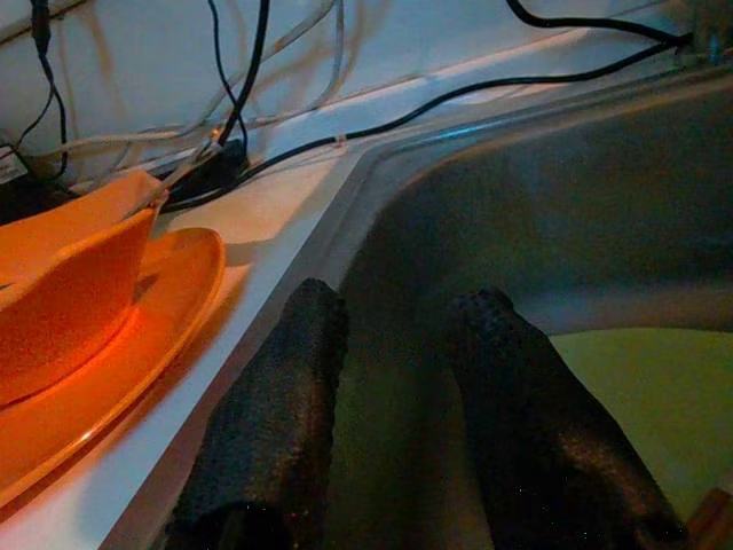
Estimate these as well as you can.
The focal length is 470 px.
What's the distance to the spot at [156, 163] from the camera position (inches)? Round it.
About 20 in.
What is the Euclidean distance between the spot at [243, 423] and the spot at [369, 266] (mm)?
About 200 mm.
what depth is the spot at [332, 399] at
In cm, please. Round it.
About 7 cm.
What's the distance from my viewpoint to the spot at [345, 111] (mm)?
About 429 mm.
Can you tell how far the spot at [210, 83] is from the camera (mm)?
About 446 mm.
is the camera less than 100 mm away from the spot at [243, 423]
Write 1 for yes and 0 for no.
1
